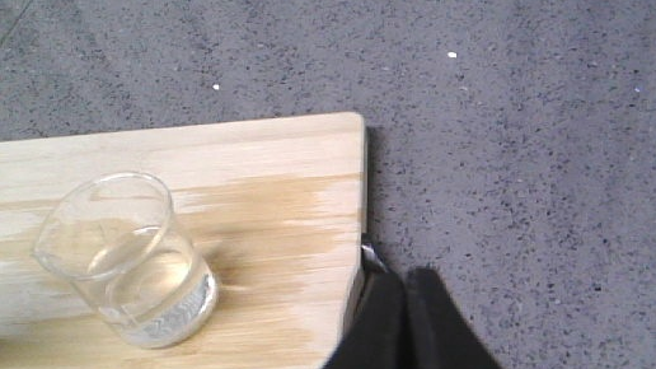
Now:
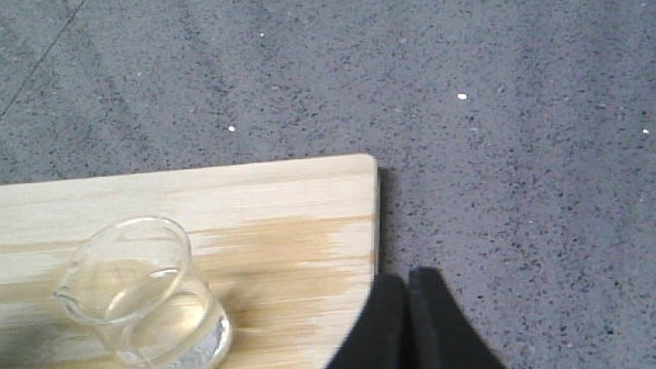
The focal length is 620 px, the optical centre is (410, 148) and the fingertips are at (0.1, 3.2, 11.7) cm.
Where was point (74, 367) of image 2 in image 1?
[57, 324]
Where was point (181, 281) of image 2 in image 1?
[163, 238]
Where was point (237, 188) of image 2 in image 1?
[222, 147]
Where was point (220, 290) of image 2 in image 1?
[205, 248]
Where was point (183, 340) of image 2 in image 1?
[167, 297]
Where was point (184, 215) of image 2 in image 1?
[168, 173]
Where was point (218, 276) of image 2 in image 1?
[203, 234]
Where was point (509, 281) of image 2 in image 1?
[497, 239]
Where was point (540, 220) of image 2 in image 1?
[530, 179]
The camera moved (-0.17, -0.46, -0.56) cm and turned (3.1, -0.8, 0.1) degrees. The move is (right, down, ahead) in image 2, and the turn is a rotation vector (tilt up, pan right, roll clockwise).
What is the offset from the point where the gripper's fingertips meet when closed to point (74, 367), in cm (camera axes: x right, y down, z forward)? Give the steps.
Same point in image 1: (57, 324)
Lens distortion: small
With the camera's turn undone = (57, 324) rotated by (-3.1, 0.8, -0.1) degrees = (63, 360)
Disparity in x = 63 - 74 = -11 px
Pixels from centre = 63 - 410 = -347 px
Depth = (focal length · move right - pixels from centre · move ahead) / disparity = (620 · (-0.17) - (-347) · (-0.56)) / (-11) = (-105.4 - 194.32) / (-11) = -299.72 / (-11) = 27.2 cm
Right of the camera ≈ -14.6 cm
Down from the camera ≈ 9.5 cm
Offset = (right, down, depth) - fingertips = (-14.6, 9.5, 27.2) - (0.1, 3.2, 11.7) = (-14.7, 6.3, 15.5) cm
If I closed now, would that point be between the fingertips? no
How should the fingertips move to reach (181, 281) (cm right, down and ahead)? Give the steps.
Same point in image 1: (163, 238)
Lens distortion: small
With the camera's turn undone = (163, 238) rotated by (-3.1, 0.8, -0.1) degrees = (171, 272)
Disparity in x = 171 - 181 = -10 px
Pixels from centre = 171 - 410 = -239 px
Depth = (focal length · move right - pixels from centre · move ahead) / disparity = (620 · (-0.17) - (-239) · (-0.56)) / (-10) = (-105.4 - 133.84) / (-10) = -239.24 / (-10) = 23.9 cm
Right of the camera = (x - centre x) · depth / focal length = (181 - 410) · 23.9 / 620 = -8.8 cm
Down from the camera = (y - centre y) · depth / focal length = (281 - 148) · 23.9 / 620 = 5.1 cm
Offset = (right, down, depth) - fingertips = (-8.8, 5.1, 23.9) - (0.1, 3.2, 11.7) = (-8.9, 1.9, 12.2) cm
If I closed now, would that point be between the fingertips? no
